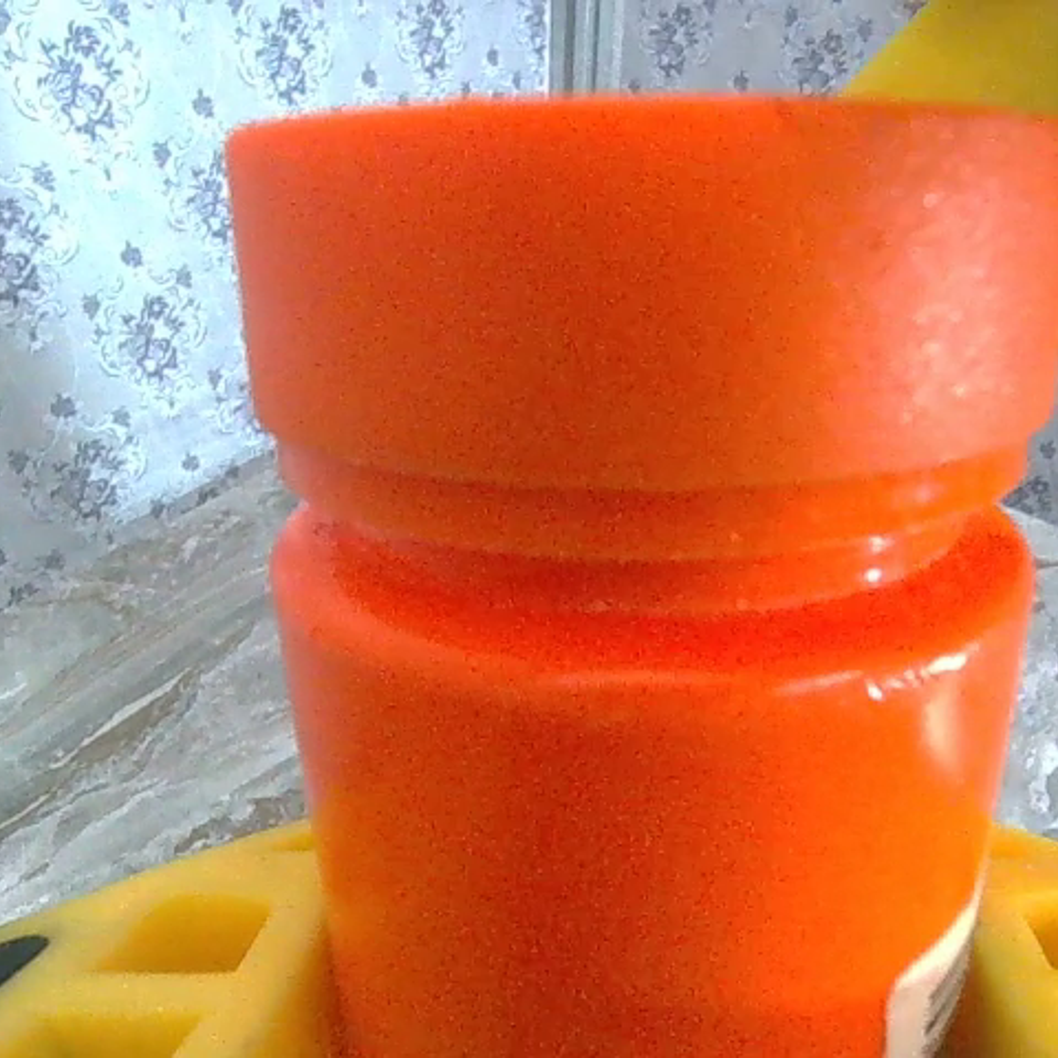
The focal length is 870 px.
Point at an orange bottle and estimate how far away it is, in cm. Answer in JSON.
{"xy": [653, 397], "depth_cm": 4.1}
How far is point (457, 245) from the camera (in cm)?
3.9
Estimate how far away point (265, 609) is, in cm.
45.9
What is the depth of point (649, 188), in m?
0.037
